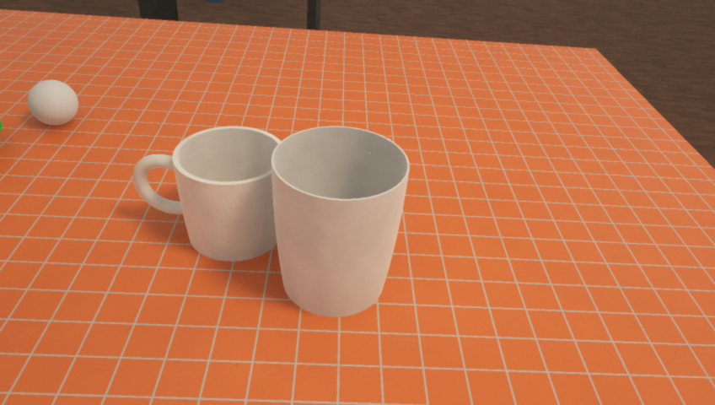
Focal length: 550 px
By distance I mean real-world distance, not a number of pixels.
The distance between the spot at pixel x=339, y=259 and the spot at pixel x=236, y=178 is 6.1 inches.
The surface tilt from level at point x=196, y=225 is 86°.
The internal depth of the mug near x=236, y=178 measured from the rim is 2.5 inches.
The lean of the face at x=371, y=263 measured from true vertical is 4°.
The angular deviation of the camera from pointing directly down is 54°.
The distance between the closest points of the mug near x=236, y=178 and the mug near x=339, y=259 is 0.4 inches.
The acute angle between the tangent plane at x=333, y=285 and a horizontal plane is 85°.
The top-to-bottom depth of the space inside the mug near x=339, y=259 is 3.8 inches.
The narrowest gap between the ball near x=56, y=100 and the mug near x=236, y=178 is 6.9 inches.
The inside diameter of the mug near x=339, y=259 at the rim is 3.3 inches.
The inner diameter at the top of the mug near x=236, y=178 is 2.9 inches.
